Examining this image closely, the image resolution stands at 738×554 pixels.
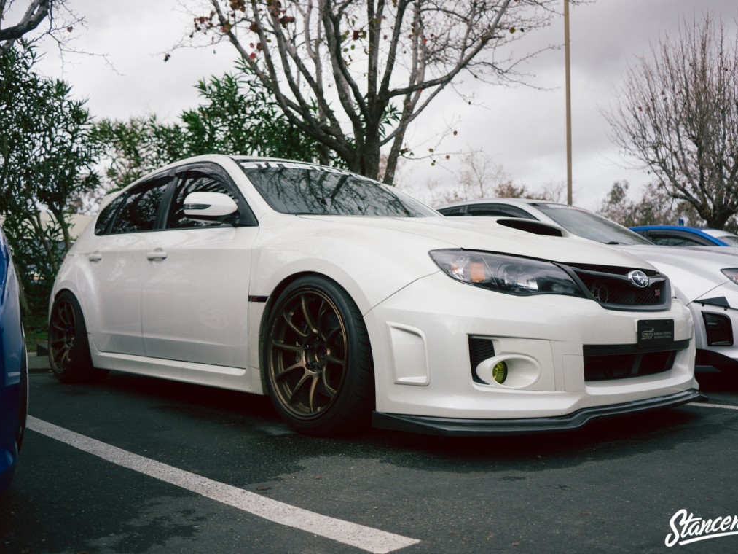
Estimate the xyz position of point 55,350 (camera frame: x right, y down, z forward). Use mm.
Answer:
(-2370, 553, 5856)

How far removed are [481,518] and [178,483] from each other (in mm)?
1231

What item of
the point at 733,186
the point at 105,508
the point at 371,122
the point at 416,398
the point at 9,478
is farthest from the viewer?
the point at 733,186

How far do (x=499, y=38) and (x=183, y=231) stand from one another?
321 inches

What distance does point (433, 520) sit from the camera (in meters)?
2.54

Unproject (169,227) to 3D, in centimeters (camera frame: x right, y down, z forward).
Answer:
(-127, -32, 490)

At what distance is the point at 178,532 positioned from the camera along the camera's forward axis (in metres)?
2.49

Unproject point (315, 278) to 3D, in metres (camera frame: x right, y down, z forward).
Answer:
(-0.26, 0.01, 3.70)

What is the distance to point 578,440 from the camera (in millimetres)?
3600

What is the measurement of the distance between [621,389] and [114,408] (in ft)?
9.84

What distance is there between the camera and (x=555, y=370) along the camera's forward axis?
3.23m

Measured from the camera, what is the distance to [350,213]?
14.3ft

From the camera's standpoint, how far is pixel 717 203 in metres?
19.3

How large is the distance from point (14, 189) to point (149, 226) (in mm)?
6370

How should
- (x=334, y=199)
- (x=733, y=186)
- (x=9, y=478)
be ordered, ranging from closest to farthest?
(x=9, y=478) < (x=334, y=199) < (x=733, y=186)

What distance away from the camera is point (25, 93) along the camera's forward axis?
10.7m

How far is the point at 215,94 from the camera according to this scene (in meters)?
10.7

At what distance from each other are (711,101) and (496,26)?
374 inches

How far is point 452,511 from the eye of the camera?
8.60 ft

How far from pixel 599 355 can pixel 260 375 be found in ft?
5.58

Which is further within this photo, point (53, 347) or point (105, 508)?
point (53, 347)

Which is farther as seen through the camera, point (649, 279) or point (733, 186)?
point (733, 186)

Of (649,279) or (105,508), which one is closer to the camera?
(105,508)
